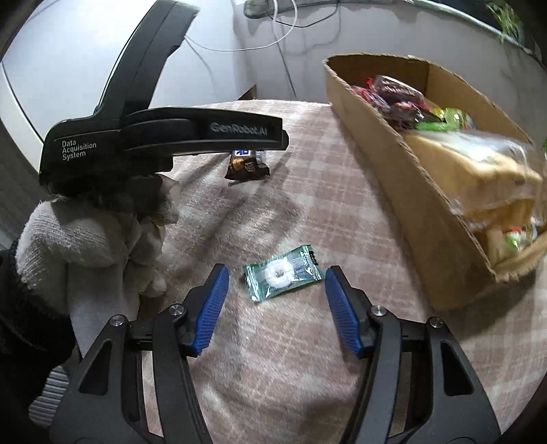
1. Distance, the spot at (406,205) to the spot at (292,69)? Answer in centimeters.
62.9 cm
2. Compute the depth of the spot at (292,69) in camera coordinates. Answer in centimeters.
54.3 cm
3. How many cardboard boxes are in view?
One
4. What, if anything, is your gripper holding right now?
Your gripper isn't holding anything; its blue-tipped fingers are open around a small green and white packet on the cloth.
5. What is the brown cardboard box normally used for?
Storing or carrying things
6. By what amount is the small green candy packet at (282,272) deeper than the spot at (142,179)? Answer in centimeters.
5.1 cm
